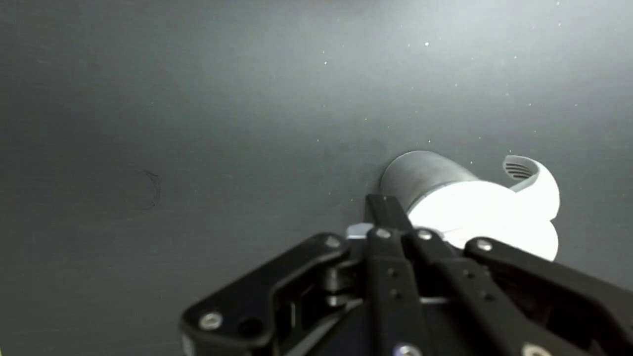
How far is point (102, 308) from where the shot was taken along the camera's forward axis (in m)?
0.546

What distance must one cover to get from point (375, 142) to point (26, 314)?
1.950ft

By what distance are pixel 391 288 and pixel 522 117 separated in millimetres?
414

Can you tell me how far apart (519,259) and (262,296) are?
8.0 centimetres

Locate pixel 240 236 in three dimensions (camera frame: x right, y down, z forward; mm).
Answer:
(-107, 77, 498)

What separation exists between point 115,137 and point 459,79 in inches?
17.84

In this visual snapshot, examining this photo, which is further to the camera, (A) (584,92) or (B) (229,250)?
(B) (229,250)

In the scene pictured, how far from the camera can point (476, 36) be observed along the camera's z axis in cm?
41.9

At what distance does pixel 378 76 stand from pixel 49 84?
0.445 meters

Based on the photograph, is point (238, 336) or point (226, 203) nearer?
point (238, 336)

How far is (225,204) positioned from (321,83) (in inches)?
8.10

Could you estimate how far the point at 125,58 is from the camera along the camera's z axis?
0.478 m

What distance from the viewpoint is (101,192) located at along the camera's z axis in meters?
0.514

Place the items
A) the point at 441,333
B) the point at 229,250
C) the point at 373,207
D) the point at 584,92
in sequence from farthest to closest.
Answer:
the point at 229,250 → the point at 584,92 → the point at 373,207 → the point at 441,333

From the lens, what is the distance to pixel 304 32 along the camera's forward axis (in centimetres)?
44.4

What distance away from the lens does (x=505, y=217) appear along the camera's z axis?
0.689ft

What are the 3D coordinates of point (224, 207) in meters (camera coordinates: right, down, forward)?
(-0.128, 0.038, 0.494)

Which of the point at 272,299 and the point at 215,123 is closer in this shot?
the point at 272,299

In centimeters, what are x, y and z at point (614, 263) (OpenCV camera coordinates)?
(35.9, 10.2, 44.1)

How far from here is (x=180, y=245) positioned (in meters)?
0.512

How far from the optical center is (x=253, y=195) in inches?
19.12

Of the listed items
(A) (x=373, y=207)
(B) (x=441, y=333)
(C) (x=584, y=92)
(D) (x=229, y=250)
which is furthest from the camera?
(D) (x=229, y=250)

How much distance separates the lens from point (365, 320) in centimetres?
8.9
